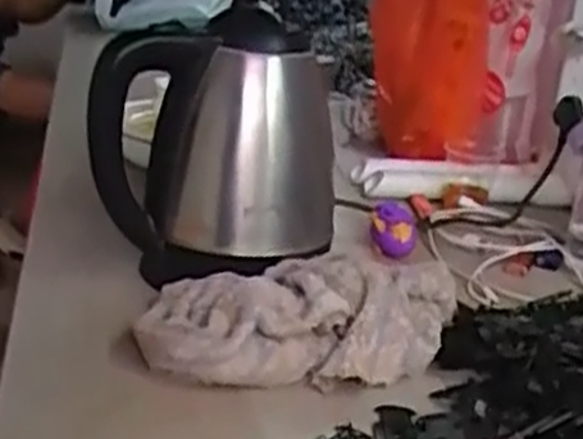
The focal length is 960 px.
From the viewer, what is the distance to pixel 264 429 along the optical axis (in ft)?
1.939

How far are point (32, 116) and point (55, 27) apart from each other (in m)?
0.194

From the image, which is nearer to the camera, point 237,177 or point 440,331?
point 440,331

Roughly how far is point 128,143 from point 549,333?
0.449 m

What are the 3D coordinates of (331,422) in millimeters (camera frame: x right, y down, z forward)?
(25, 128, 602)

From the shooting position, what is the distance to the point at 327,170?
0.808 meters

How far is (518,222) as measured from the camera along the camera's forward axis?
1002mm

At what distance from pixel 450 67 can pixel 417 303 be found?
0.542 m

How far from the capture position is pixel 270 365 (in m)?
0.636

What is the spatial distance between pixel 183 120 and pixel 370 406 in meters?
0.284

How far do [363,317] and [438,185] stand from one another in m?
0.432

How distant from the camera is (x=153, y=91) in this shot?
3.343ft

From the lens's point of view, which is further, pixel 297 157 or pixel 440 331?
pixel 297 157

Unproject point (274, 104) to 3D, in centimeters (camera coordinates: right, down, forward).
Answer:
(-1.3, -9.3, 77.9)

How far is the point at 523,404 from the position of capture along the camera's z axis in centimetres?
61.2

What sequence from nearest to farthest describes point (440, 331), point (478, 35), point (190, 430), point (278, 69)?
point (190, 430) < point (440, 331) < point (278, 69) < point (478, 35)

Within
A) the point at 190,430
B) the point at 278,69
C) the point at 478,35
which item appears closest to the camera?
the point at 190,430

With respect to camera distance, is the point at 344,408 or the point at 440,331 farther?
the point at 440,331

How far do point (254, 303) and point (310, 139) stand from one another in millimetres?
205

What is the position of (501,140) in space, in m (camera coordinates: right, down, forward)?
(0.266, -0.100, 1.209)

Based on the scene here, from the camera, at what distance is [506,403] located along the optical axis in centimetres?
62.3

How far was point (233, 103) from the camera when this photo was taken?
772mm

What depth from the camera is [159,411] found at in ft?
1.975
